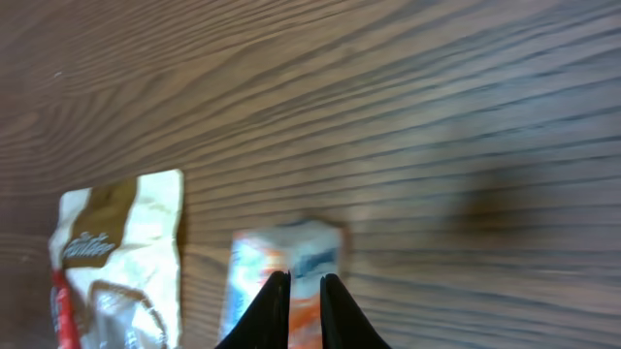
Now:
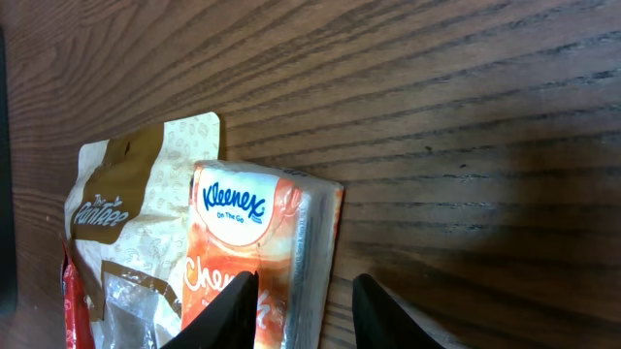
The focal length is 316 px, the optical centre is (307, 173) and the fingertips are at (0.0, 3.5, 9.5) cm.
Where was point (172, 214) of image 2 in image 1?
[148, 242]
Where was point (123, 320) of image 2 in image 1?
[109, 326]
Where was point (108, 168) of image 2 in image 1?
[91, 211]
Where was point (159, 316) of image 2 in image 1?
[137, 320]
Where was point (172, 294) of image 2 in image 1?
[148, 300]
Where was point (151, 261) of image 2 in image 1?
[133, 277]
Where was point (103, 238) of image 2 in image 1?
[93, 265]
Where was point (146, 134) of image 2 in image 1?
[124, 184]
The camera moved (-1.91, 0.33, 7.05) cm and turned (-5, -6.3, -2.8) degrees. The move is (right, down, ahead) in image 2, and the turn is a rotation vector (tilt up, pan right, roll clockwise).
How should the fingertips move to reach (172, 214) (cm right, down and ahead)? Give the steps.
Match in image 1: (148, 242)
Lens distortion: small
With the camera's turn undone = (148, 242) rotated by (5, 6.3, 2.8) degrees = (189, 205)
Shift in x = 189 - 172 = 17 px
Pixels from centre = 189 - 307 = -118 px
Depth = (focal length * move right - pixels from centre * move ahead) / shift = (316 * (-1.91) - (-118) * 7.05) / 17 = (-603.56 - (-831.9)) / 17 = 228.34 / 17 = 13.4 cm
Right of the camera = (x - centre x) * depth / focal length = (172 - 307) * 13.4 / 316 = -5.7 cm
Down from the camera = (y - centre y) * depth / focal length = (214 - 173) * 13.4 / 316 = 1.7 cm
Offset = (right, down, depth) - fingertips = (-5.7, 1.7, 13.4) - (0.0, 3.5, 9.5) = (-5.7, -1.8, 3.9) cm
Between the fingers? no
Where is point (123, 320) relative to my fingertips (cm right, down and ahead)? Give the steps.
Match in image 1: (109, 326)
Lens distortion: small
With the camera's turn undone = (109, 326) rotated by (5, 6.3, 2.8) degrees = (154, 277)
Shift in y = 277 - 320 = -43 px
Pixels from centre = 277 - 173 = 104 px
Depth = (focal length * move down - pixels from centre * move ahead) / shift = (316 * 0.33 - 104 * 7.05) / (-43) = (104.28 - 733.2) / (-43) = -628.92 / (-43) = 14.6 cm
Right of the camera = (x - centre x) * depth / focal length = (123 - 307) * 14.6 / 316 = -8.5 cm
Down from the camera = (y - centre y) * depth / focal length = (320 - 173) * 14.6 / 316 = 6.8 cm
Offset = (right, down, depth) - fingertips = (-8.5, 6.8, 14.6) - (0.0, 3.5, 9.5) = (-8.5, 3.3, 5.1) cm
Between the fingers? no
